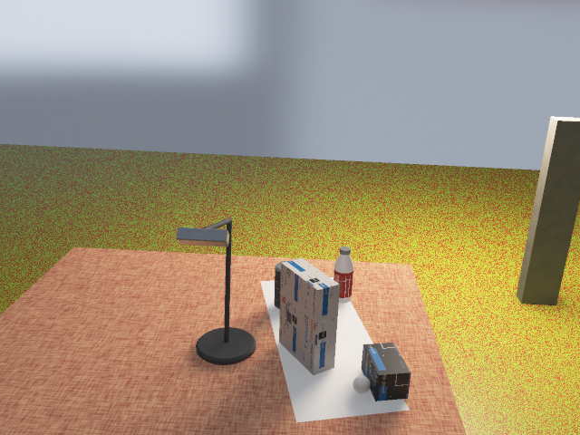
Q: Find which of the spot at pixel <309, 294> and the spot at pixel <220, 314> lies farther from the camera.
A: spot at pixel <220, 314>
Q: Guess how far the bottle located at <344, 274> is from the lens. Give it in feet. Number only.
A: 5.0
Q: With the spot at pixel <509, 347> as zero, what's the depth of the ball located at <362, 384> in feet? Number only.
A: -4.8
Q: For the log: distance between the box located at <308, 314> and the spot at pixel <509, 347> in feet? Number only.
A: 5.9
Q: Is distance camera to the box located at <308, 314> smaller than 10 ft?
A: Yes
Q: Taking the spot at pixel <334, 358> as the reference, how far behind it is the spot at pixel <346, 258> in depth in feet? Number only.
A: 0.8
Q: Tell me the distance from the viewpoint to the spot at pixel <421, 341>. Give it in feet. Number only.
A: 4.5
